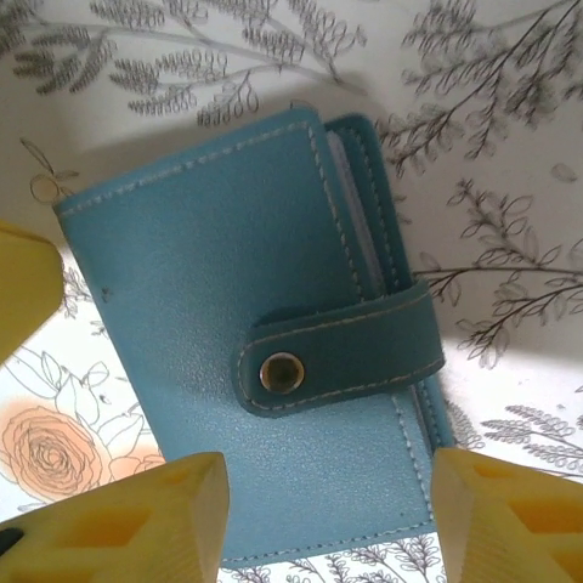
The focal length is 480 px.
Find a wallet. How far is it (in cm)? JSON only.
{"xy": [270, 321], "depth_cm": 10.8}
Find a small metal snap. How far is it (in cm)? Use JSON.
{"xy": [281, 373], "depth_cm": 10.3}
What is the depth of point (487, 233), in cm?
11.3
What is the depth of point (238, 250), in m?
0.104
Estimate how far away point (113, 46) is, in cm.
11.5
